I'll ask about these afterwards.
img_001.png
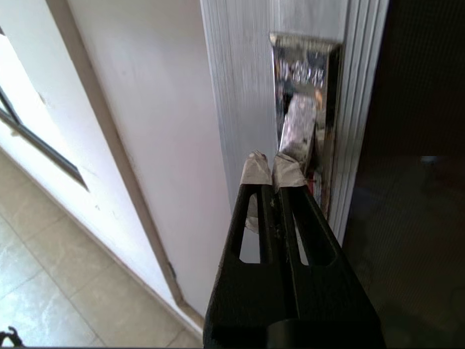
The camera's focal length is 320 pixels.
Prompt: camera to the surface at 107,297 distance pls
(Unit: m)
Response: approximately 1.71m

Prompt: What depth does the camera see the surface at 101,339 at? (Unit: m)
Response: approximately 1.55m

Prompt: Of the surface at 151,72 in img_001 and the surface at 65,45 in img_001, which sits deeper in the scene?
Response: the surface at 65,45 in img_001

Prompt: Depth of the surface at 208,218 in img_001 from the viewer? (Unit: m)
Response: approximately 0.71m

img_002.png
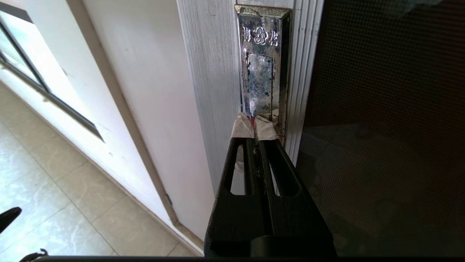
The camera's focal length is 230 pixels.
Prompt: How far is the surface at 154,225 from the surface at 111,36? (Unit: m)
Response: approximately 1.41m

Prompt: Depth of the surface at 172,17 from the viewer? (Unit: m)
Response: approximately 0.39m

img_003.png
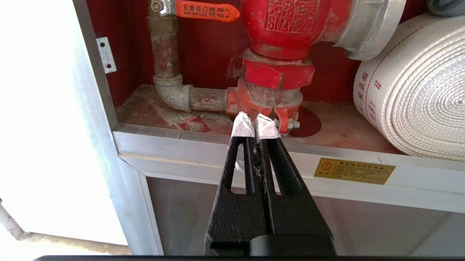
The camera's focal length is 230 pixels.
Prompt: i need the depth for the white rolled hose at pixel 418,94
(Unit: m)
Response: approximately 0.27m

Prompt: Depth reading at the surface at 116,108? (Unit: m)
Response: approximately 0.36m

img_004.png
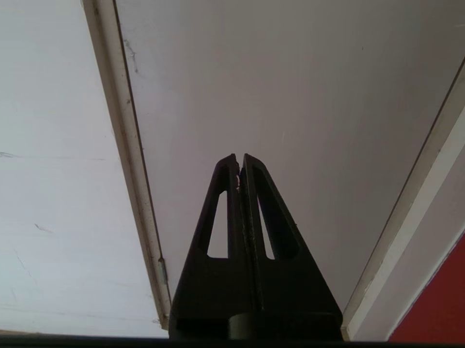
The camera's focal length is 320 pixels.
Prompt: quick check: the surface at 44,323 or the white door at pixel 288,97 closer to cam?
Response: the white door at pixel 288,97

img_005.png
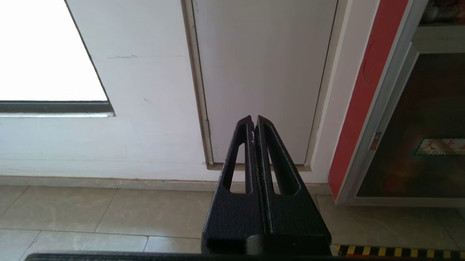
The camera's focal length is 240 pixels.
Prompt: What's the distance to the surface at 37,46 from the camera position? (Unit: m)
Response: approximately 1.07m

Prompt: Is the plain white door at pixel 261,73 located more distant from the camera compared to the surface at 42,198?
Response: no

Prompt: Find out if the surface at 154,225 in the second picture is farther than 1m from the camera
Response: yes

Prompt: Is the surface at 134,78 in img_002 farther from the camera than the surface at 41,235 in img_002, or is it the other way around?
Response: the surface at 41,235 in img_002

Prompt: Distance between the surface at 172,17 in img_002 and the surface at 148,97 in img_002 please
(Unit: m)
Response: approximately 0.28m

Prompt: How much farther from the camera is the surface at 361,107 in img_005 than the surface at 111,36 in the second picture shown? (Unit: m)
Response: 0.34m

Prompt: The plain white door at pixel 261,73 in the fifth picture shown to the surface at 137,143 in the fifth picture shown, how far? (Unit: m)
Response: approximately 0.77m

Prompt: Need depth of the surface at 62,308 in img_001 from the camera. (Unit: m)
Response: approximately 1.70m

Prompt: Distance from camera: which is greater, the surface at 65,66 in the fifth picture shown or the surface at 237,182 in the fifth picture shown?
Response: the surface at 237,182 in the fifth picture shown

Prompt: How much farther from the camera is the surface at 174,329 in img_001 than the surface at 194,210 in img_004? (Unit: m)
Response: 0.85m

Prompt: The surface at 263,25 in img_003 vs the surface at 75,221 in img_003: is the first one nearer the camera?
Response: yes

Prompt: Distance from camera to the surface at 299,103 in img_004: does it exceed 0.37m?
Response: yes

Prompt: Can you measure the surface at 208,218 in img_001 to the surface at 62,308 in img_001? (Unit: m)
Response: approximately 1.44m

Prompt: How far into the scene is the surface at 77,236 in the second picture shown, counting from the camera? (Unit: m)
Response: approximately 1.61m

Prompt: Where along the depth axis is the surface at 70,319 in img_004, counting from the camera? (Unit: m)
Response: approximately 0.99m

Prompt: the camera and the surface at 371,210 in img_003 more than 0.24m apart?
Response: yes

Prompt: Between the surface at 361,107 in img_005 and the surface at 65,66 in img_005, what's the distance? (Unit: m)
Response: approximately 1.34m

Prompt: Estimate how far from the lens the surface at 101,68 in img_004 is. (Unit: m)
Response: approximately 0.48m

